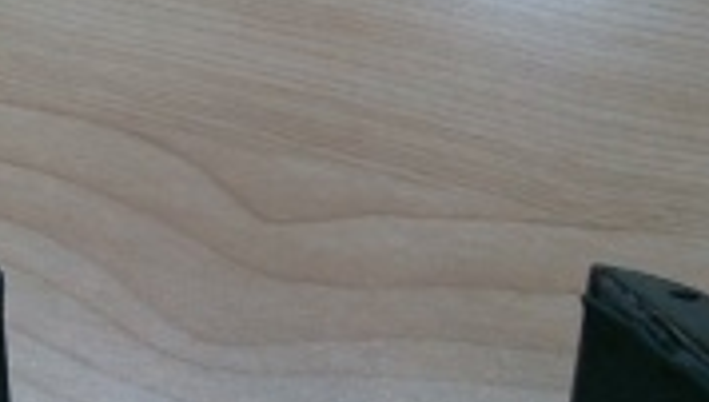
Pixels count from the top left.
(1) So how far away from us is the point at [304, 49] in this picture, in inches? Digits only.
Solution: 7
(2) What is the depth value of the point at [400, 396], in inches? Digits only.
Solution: 5
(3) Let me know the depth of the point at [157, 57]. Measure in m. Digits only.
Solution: 0.17
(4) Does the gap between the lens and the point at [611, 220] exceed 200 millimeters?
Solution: No
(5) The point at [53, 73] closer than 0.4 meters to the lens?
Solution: Yes
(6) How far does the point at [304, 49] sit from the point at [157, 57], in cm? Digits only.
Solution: 3
